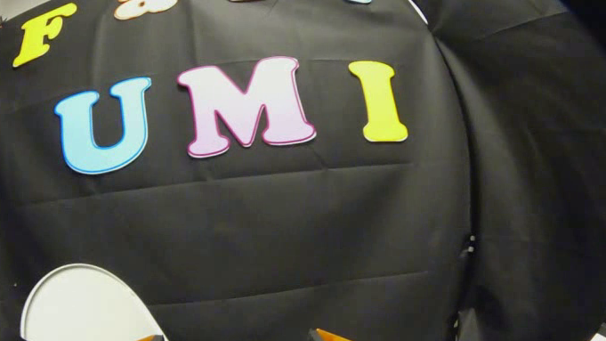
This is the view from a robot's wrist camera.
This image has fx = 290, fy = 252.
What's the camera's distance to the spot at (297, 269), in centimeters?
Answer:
approximately 77.5cm
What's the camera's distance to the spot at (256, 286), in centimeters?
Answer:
approximately 74.1cm
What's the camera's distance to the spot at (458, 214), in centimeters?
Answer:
approximately 91.5cm
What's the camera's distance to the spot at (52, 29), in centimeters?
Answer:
approximately 69.8cm
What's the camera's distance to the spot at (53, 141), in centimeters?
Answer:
approximately 66.0cm
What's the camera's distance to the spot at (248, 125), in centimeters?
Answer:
approximately 80.5cm
